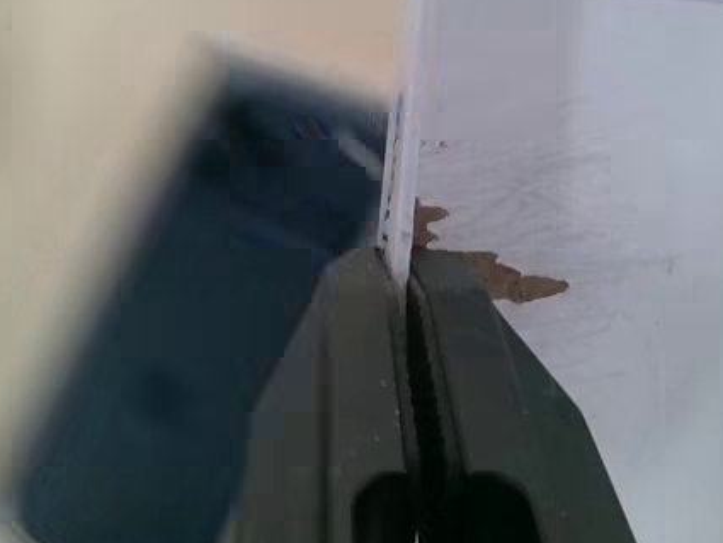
How far does the point at 363,315 lie from the point of view of this shot?
a. 3.4 cm b. 1.6 cm c. 7.3 cm

c

Compare the depth of the point at 606,154 and the point at 368,392. Which is farther?
a. the point at 368,392 b. the point at 606,154

b

Checking: how far is the point at 572,9 from my camera right now?
a. 24.3 cm b. 12.3 cm c. 48.2 cm d. 6.2 cm

b

Estimate the extra distance from the camera to the point at 698,189 compared with the point at 560,417.
a. 2.9 cm b. 5.8 cm

b

How far does the point at 662,38 lie from the point of view of this shot?
a. 12.6 cm b. 7.1 cm

a

Work out how far the point at 698,189 is from the point at 572,9.
a. 21.8 cm b. 12.4 cm c. 4.0 cm d. 7.1 cm

c

Determine the distance from the point at 662,38 to the point at 560,417.
a. 12.9 cm b. 9.1 cm

b

